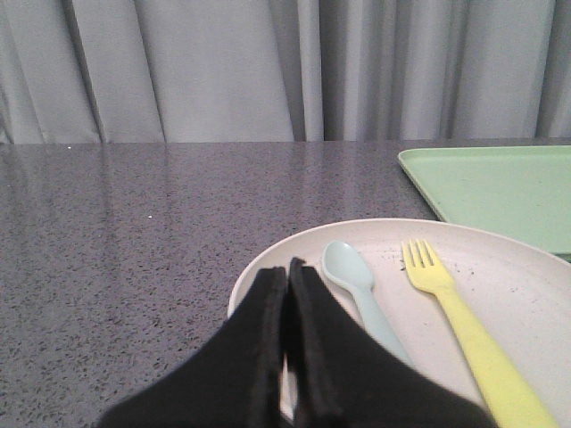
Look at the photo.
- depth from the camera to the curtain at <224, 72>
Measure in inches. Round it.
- 24 in
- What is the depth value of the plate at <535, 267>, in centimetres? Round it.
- 27 cm
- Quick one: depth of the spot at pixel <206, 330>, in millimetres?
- 251 mm
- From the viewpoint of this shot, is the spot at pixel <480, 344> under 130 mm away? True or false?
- False
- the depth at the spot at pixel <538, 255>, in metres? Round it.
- 0.27 m
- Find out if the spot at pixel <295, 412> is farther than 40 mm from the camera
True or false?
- True
